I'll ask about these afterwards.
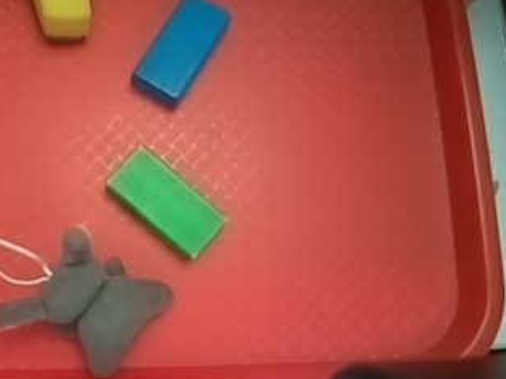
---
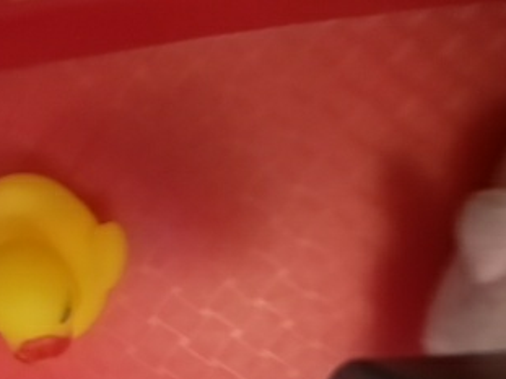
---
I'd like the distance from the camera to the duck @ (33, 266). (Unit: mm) 97mm
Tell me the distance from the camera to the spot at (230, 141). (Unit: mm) 126mm
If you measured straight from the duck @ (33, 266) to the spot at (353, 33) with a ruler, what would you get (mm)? 88mm
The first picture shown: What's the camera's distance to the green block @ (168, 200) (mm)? 279mm
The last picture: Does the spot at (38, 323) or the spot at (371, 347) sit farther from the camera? the spot at (371, 347)
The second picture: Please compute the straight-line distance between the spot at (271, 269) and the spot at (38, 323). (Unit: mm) 57mm
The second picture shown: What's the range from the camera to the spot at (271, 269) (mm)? 131mm
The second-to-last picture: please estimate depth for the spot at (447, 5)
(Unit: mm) 339mm
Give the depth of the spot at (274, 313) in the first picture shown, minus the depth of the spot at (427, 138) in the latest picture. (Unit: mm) 156mm
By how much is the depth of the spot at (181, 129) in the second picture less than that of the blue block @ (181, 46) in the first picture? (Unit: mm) 175mm
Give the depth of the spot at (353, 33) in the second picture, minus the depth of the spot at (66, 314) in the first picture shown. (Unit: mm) -108mm
